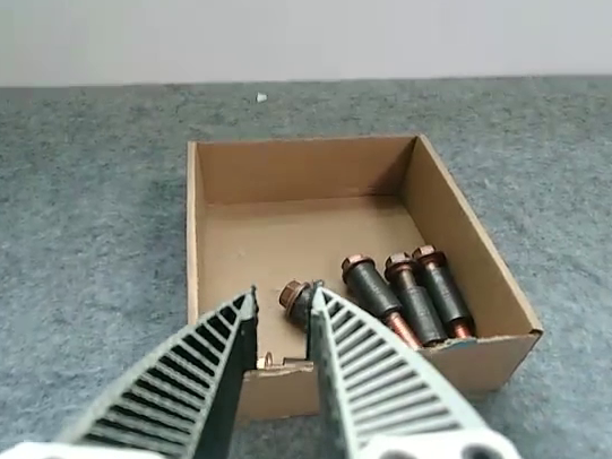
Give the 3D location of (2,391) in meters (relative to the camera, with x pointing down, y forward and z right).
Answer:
(0.076, 0.236, -0.143)

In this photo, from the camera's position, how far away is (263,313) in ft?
0.910

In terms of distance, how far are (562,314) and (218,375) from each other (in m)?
0.257

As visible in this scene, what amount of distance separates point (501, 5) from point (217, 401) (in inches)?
18.47

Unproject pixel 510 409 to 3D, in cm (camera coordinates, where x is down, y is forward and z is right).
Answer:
(8.7, 25.2, 9.8)

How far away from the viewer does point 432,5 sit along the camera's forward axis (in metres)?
0.447

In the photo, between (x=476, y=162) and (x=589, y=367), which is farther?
(x=476, y=162)

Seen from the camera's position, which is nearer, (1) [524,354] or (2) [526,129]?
(1) [524,354]

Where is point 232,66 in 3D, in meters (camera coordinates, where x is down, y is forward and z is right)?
(-0.146, 0.453, -0.066)

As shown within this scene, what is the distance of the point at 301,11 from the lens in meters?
0.431

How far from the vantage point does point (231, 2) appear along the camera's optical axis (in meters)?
0.416

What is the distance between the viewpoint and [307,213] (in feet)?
1.109

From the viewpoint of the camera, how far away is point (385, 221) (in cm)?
33.9

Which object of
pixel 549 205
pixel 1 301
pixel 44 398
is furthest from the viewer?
pixel 549 205

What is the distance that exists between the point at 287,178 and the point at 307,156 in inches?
0.78

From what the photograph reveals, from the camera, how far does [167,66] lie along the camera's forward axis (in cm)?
44.3

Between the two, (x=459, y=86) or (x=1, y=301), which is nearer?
(x=1, y=301)

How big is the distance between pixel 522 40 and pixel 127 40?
0.357 m

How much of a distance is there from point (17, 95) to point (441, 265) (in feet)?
1.209

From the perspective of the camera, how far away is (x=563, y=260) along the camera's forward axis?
0.329m

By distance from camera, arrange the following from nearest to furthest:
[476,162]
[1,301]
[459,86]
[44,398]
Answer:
[44,398]
[1,301]
[476,162]
[459,86]

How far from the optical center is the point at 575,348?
281mm

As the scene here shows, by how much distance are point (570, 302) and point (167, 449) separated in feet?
0.933
